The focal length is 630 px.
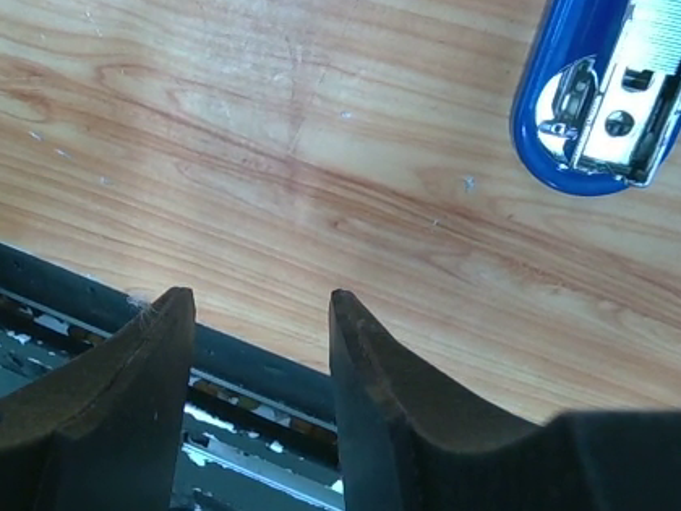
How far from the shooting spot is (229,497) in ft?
0.816

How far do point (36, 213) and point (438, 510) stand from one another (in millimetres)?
199

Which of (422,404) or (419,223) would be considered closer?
(422,404)

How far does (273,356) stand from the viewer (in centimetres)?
23.4

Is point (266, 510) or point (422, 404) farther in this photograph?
point (266, 510)

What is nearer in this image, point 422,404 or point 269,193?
point 422,404

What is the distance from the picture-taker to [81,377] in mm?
90

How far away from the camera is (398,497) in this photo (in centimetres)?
6.6

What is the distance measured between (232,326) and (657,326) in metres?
0.127

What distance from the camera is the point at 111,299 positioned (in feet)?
0.809

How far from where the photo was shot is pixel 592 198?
169 millimetres

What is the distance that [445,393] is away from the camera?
89mm

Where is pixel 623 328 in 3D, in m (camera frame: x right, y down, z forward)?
(0.078, 0.020, 0.182)

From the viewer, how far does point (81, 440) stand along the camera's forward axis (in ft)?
0.222

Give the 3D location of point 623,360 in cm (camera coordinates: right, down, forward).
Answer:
(8.0, 3.0, 18.7)

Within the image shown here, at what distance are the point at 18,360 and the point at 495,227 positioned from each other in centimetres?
19.2

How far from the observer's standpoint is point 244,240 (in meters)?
0.197

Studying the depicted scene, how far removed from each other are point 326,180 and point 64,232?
0.098 m

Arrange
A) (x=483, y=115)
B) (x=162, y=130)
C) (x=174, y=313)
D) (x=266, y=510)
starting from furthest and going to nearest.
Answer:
(x=266, y=510) → (x=162, y=130) → (x=483, y=115) → (x=174, y=313)

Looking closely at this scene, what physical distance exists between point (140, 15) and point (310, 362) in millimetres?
121

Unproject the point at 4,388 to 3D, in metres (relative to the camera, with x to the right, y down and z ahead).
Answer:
(-0.140, 0.056, 0.253)

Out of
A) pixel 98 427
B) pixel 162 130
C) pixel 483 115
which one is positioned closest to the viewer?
pixel 98 427

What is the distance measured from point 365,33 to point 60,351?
168 mm
